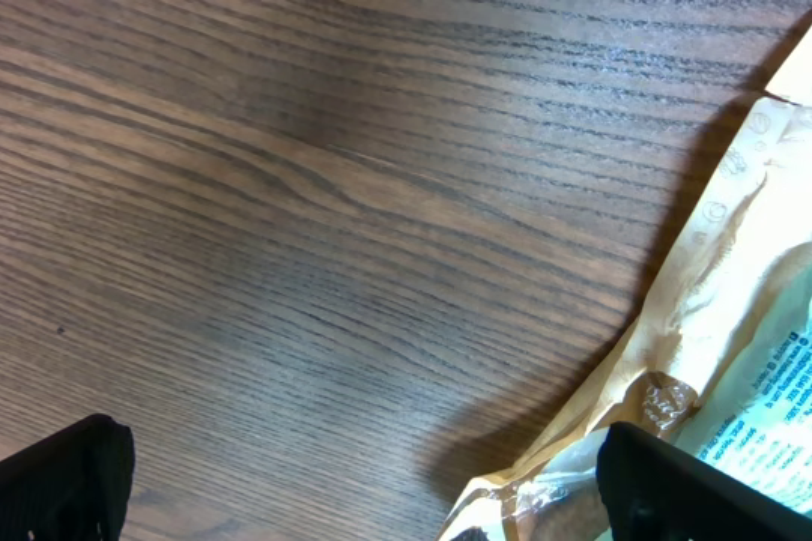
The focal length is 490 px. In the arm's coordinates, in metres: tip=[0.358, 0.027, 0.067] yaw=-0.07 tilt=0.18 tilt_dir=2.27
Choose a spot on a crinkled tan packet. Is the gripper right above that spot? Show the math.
Crinkled tan packet: at (764, 220)
Where the gripper would land: (385, 302)
Gap right in the image ≈ 0.107 m
Gap up in the image ≈ 0.034 m
Image right, in the arm's axes = (cos(yaw), sin(yaw)) = (cos(-0.07), sin(-0.07)) = (0.998, -0.070)
Image up, in the arm's axes = (-sin(yaw), cos(yaw)) = (0.070, 0.998)
Move = gap right · image right + gap up · image up = 0.107 · (0.998, -0.070) + 0.034 · (0.070, 0.998) = (0.109, 0.026) m
Target = tip + move = (0.358, 0.027) + (0.109, 0.026) = (0.467, 0.053) m
Length of the move = √(0.109² + 0.026²) = 0.112 m
Lined up (within 0.02 m)? 0.112 ≥ 0.02, so no
